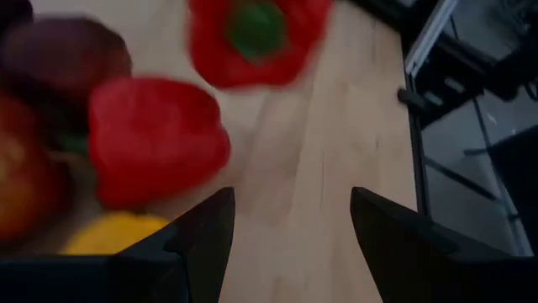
Looking at the picture, what's the actual width of the red pepper at column 160, row 142?
Best guess: 6.9 cm.
How far does the red pepper at column 160, row 142 lie from the point of view of this shot?
It's 14.1 cm away.
